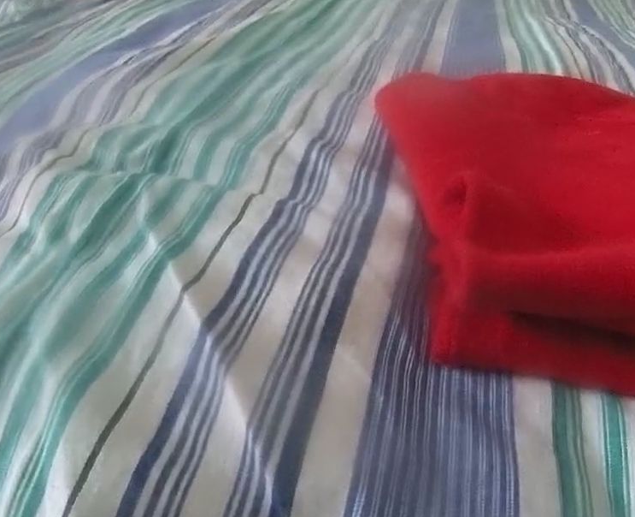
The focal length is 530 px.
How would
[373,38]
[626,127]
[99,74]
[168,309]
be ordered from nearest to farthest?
[168,309], [626,127], [99,74], [373,38]

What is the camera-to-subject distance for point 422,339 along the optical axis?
0.184 m

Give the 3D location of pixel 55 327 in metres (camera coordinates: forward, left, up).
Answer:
(0.179, 0.098, -0.022)

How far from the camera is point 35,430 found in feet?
0.476

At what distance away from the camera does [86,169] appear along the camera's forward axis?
0.878ft

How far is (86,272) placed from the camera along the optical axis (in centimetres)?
20.3

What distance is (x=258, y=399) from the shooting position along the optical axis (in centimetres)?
16.0

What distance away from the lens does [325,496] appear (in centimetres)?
13.6

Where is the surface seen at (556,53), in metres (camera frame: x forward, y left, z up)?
(0.475, -0.239, 0.224)

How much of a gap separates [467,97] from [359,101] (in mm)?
74

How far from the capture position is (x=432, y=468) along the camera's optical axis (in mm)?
145

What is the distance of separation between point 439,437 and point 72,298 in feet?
0.479

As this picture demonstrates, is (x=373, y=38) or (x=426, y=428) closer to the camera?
(x=426, y=428)

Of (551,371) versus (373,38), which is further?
(373,38)

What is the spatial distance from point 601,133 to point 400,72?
158 mm

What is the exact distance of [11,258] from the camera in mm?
214

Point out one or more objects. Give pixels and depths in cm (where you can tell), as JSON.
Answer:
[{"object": "red garment", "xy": [604, 240]}, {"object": "striped bed cover", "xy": [150, 333], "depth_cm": 17.8}]

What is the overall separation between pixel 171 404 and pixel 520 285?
0.122 m
